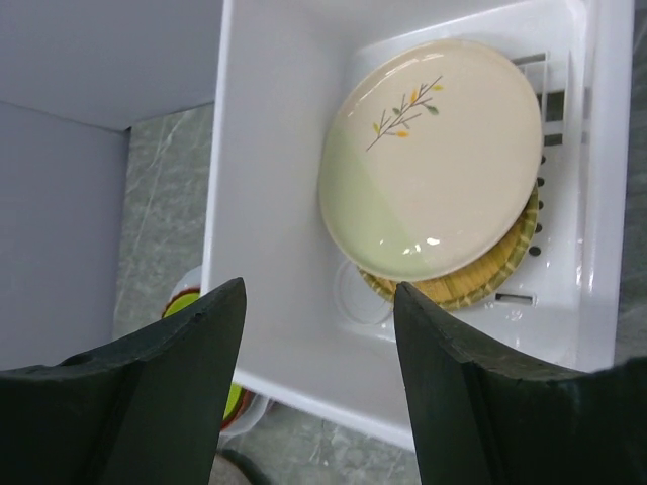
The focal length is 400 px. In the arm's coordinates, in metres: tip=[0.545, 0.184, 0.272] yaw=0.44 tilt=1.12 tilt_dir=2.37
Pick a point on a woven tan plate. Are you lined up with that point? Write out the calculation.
Woven tan plate: pixel (457, 290)
Where the gripper would land, going straight down: (480, 289)
Error right in the image ≈ -0.020 m
Error up in the image ≈ 0.000 m
Image right, in the arm's axes = (cos(yaw), sin(yaw)) = (cos(0.44), sin(0.44)) = (0.905, 0.426)
Image up, in the arm's axes = (-sin(yaw), cos(yaw)) = (-0.426, 0.905)
Move = error right × image right + error up × image up = -0.020 × (0.905, 0.426) + 0.000 × (-0.426, 0.905) = (-0.018, -0.009) m
Goal = tip + move = (0.545, 0.184) + (-0.018, -0.009) = (0.527, 0.175) m
Distance to move = √((-0.018)² + (-0.009)²) = 0.02012 m
Lined up (within 0.02 m)? 0.02012 ≥ 0.02, so no
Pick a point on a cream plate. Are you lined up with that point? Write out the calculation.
Cream plate: pixel (430, 164)
Where the gripper would land, going straight down: (480, 289)
Error right in the image ≈ -0.037 m
Error up in the image ≈ 0.107 m
Image right, in the arm's axes = (cos(yaw), sin(yaw)) = (cos(0.44), sin(0.44)) = (0.905, 0.426)
Image up, in the arm's axes = (-sin(yaw), cos(yaw)) = (-0.426, 0.905)
Move = error right × image right + error up × image up = -0.037 × (0.905, 0.426) + 0.107 × (-0.426, 0.905) = (-0.079, 0.081) m
Goal = tip + move = (0.545, 0.184) + (-0.079, 0.081) = (0.466, 0.265) m
Distance to move = √((-0.079)² + 0.081²) = 0.113 m
Lined up (within 0.02 m)? 0.113 ≥ 0.02, so no
